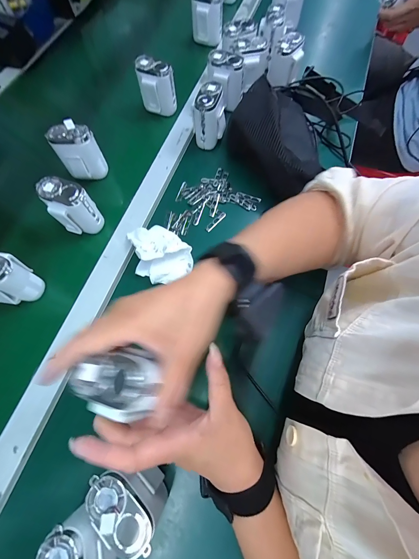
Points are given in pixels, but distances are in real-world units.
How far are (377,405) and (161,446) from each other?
15.9 centimetres

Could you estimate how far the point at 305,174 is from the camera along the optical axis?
376mm

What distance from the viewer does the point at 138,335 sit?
0.189 metres

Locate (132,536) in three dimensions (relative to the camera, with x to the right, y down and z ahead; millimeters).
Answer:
(-65, 217, 218)

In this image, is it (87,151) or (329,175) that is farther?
(87,151)

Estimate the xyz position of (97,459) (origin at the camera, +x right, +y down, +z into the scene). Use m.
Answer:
(-0.078, 0.125, 0.179)

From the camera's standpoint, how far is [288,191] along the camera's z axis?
0.398 m

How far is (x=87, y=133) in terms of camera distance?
41.2 cm

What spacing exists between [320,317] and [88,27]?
0.999m

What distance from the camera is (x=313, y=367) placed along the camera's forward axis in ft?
0.772

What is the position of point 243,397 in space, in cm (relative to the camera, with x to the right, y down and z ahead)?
(4.3, 14.8, 32.5)

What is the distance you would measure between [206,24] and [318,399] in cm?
77.4

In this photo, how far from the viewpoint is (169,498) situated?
29.3 centimetres

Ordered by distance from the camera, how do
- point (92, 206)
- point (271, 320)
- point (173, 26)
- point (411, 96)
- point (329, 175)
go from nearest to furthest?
1. point (329, 175)
2. point (271, 320)
3. point (92, 206)
4. point (411, 96)
5. point (173, 26)

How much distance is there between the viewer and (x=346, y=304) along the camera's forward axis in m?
0.276

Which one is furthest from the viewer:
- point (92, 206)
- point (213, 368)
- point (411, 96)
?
point (411, 96)

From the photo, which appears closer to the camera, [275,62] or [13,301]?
[13,301]

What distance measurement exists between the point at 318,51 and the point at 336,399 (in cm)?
87.2

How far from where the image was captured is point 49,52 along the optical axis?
0.682 metres

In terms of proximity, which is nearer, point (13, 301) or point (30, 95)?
point (13, 301)

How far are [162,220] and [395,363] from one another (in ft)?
1.180

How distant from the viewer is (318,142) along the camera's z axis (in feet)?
1.604

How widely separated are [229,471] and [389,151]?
3.074 feet
